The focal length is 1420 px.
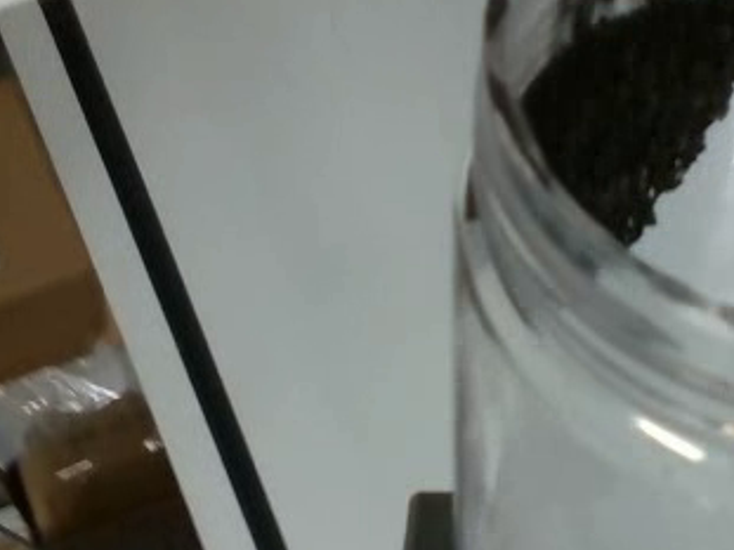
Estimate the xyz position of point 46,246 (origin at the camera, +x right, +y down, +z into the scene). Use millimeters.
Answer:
(-266, -23, 1213)

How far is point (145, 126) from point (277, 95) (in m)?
0.10

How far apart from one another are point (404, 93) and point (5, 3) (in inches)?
14.38

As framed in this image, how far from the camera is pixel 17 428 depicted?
135.0cm

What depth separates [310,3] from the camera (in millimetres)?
997

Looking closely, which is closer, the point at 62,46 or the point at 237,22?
the point at 62,46

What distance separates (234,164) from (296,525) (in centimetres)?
26.4

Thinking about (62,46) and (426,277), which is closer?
(62,46)

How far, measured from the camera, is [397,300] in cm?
101.3

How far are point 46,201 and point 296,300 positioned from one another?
0.976ft

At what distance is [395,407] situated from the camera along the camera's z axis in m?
1.02

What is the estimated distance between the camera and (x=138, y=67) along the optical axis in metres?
1.01

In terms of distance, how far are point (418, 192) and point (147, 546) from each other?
788 millimetres

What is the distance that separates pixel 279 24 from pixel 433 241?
0.18m

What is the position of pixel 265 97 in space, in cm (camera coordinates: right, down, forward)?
(-7.0, -12.2, 100.8)

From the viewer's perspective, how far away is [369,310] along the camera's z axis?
101.6cm

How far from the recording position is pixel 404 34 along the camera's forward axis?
992 millimetres

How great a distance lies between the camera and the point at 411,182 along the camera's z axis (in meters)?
1.00

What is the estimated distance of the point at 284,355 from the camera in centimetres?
102.4

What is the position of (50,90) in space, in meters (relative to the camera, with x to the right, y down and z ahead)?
(-0.217, -0.126, 1.016)
